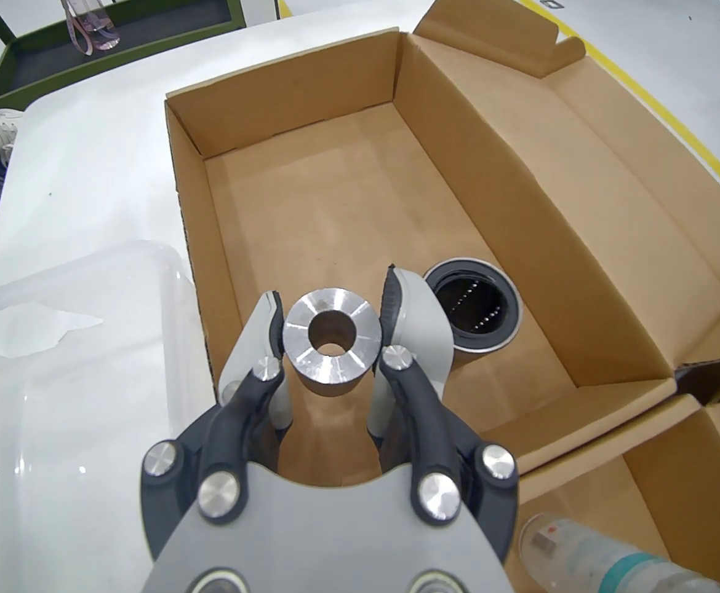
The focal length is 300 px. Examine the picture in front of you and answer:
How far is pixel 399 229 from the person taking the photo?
24.5 centimetres

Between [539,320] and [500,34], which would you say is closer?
[539,320]

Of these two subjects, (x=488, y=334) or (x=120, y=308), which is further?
(x=120, y=308)

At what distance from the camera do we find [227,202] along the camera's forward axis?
25.6 centimetres

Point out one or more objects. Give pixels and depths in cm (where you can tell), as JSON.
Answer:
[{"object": "silver metal ring", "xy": [332, 343]}, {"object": "black cylindrical bearing", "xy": [476, 313], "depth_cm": 17.1}]

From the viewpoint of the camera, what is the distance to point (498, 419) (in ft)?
0.631

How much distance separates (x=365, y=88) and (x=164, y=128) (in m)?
0.222

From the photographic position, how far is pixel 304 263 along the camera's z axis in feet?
0.767

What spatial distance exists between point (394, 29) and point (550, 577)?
0.388 m

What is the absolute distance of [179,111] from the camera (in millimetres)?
228

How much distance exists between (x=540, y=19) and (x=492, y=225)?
0.245m

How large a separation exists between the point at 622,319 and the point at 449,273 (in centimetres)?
9.7

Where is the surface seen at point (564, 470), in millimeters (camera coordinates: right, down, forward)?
(87, 74, 124)

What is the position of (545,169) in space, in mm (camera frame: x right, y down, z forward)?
(121, -83, 192)

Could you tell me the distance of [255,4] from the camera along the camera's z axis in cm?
132.2

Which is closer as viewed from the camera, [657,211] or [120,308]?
[120,308]

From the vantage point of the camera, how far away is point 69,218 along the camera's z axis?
25.8 cm

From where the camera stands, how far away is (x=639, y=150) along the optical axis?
0.292 meters
